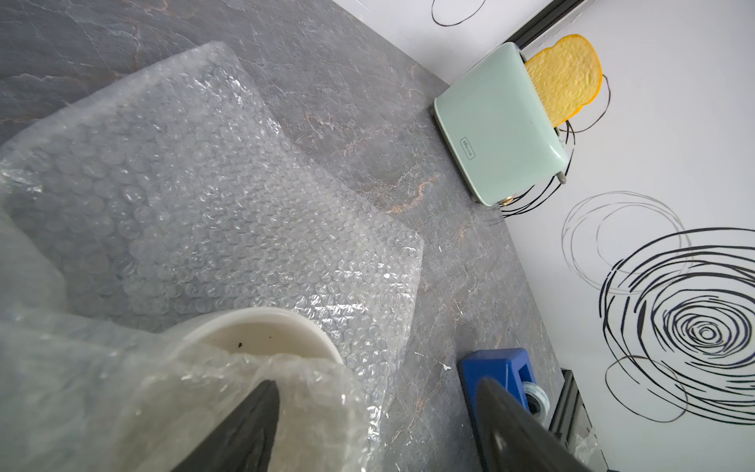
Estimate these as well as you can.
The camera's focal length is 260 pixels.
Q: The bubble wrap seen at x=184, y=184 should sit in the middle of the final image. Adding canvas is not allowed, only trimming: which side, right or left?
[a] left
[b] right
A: [b]
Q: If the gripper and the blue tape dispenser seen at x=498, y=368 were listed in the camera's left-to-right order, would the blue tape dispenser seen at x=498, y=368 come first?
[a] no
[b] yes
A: [a]
